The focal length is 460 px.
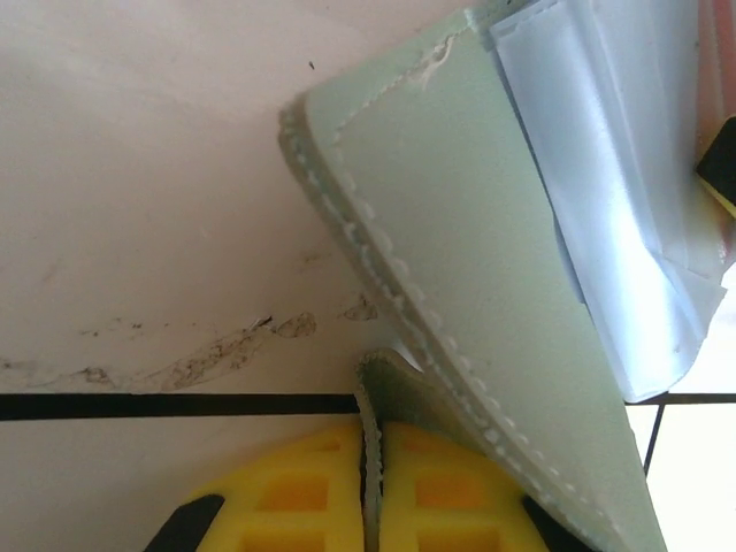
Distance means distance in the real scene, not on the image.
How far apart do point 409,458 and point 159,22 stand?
75 millimetres

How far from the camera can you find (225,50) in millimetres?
68

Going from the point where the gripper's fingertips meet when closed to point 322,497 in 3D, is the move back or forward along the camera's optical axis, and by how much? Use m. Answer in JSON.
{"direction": "back", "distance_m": 0.025}

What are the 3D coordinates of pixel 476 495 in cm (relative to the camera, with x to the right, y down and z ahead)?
(1.6, 3.1, 6.4)

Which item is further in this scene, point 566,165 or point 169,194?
point 566,165

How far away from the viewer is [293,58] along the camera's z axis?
0.07 meters

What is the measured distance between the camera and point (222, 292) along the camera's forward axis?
0.07 metres

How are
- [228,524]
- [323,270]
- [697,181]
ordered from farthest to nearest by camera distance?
[697,181]
[323,270]
[228,524]

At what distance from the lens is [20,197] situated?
0.06m

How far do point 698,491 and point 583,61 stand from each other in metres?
0.17

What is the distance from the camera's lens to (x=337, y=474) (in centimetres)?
6.9

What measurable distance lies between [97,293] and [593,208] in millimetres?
96

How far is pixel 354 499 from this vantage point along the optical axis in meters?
0.06

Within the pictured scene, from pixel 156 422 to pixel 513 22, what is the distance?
9.5 cm

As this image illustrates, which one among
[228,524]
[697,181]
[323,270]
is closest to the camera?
[228,524]

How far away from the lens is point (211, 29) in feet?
0.22

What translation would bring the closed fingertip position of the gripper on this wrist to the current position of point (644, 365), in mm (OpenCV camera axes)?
(72, -12, 24)

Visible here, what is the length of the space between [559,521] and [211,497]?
46 mm

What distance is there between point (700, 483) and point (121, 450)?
204 millimetres

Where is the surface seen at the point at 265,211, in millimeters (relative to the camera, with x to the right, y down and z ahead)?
(-17, -11, 75)

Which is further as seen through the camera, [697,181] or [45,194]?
[697,181]

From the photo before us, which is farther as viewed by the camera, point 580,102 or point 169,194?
point 580,102

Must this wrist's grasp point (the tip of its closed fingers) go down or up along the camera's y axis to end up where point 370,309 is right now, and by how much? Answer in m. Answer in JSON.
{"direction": "up", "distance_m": 0.028}

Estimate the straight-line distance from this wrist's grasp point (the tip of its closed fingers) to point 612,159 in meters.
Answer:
0.08

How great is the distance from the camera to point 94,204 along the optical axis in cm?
6.3

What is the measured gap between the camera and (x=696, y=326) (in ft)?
0.40

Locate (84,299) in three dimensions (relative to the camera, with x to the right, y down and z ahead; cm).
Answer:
(-4.0, 0.3, 6.5)
